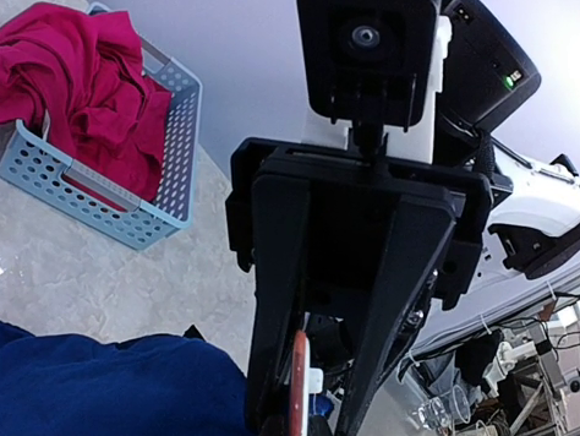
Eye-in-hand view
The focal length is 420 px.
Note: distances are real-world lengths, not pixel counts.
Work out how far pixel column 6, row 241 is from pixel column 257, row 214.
32.8 centimetres.
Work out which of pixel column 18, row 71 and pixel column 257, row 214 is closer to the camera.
Pixel column 257, row 214.
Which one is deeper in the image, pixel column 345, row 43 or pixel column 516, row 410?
Pixel column 516, row 410.
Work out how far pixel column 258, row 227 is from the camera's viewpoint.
13.3 centimetres.
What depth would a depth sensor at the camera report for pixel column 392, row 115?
11.7 centimetres.
